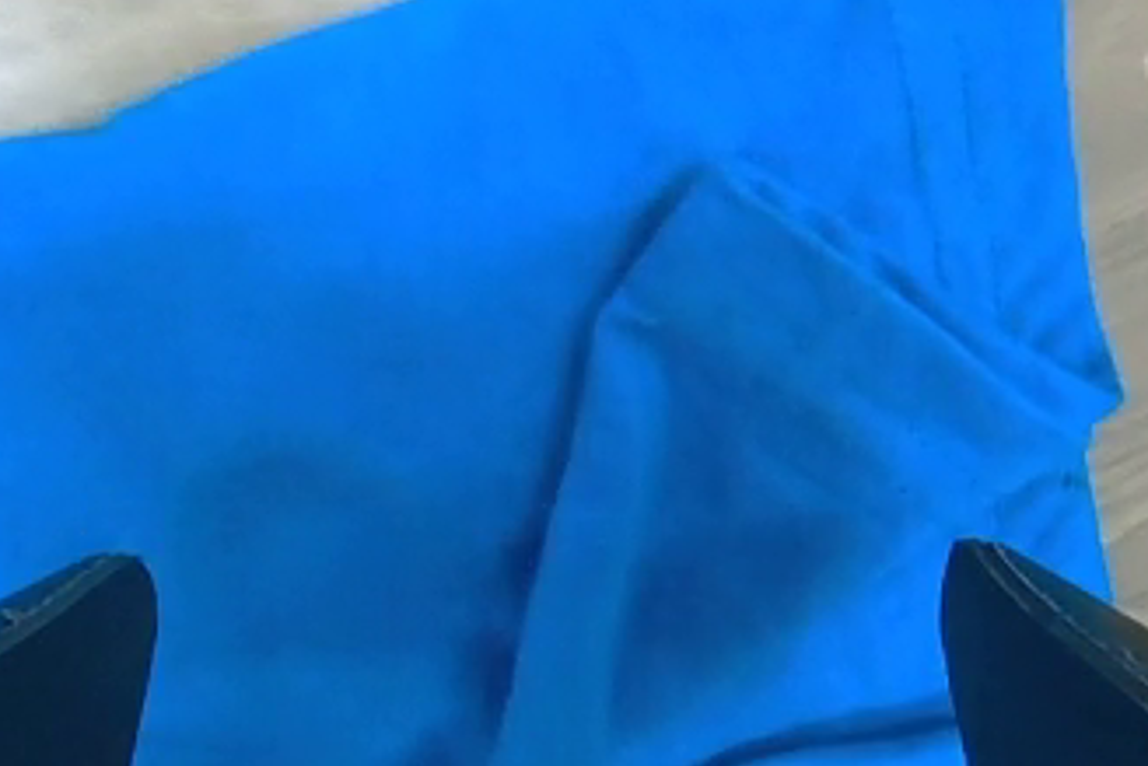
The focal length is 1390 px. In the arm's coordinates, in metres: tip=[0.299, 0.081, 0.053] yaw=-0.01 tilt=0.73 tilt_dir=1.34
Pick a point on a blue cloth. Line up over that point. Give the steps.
Blue cloth: at (551, 351)
Spot straight below the gripper: (511, 525)
Offset right in the picture ≈ 0.005 m
Offset up in the picture ≈ 0.021 m
Picture right, in the arm's axes = (cos(yaw), sin(yaw)) = (cos(-0.01), sin(-0.01)) = (1.000, -0.010)
Picture up, in the arm's axes = (-sin(yaw), cos(yaw)) = (0.010, 1.000)
Move = offset right · picture right + offset up · picture up = 0.005 · (1.000, -0.010) + 0.021 · (0.010, 1.000) = (0.005, 0.021) m
Target = tip + move = (0.299, 0.081) + (0.005, 0.021) = (0.304, 0.102) m
Distance to move = √(0.005² + 0.021²) = 0.022 m
Lined up before the move (within 0.02 m)? 0.022 ≥ 0.02, so no
